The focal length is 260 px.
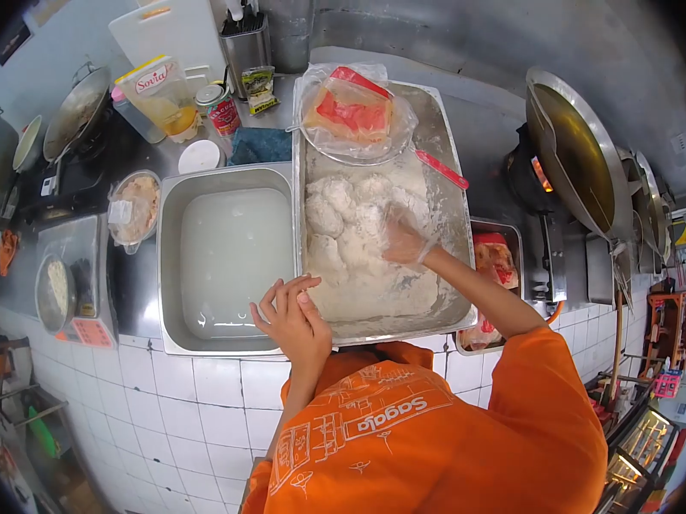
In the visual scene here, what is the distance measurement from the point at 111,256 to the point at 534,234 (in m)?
1.17

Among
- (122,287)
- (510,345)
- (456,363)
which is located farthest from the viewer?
(456,363)

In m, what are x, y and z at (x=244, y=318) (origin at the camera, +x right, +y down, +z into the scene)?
(-0.183, 0.114, 0.457)

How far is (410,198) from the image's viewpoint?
554 millimetres

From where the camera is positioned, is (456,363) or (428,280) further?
(456,363)

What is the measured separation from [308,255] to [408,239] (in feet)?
0.64

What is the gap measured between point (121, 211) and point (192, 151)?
217 mm

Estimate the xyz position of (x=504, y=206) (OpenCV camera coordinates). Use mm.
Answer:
(487, -154, 675)

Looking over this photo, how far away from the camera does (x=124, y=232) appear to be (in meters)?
0.42

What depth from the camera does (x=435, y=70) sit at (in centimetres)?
72.5

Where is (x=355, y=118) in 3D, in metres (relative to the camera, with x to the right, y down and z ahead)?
(0.023, -0.259, 0.441)

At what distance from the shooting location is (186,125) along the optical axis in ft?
1.68

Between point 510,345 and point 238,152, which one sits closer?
point 510,345

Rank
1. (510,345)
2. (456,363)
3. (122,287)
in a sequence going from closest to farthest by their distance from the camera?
(510,345), (122,287), (456,363)

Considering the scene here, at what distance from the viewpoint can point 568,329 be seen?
164.9 centimetres

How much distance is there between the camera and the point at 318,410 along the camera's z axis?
0.927 feet

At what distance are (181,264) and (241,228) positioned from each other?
14.4cm

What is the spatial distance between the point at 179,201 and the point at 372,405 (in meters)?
0.48

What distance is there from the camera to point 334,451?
0.21m

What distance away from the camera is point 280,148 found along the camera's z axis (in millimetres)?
572

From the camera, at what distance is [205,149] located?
51.2cm

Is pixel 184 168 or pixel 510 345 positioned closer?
pixel 510 345

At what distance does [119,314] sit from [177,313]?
0.783 feet
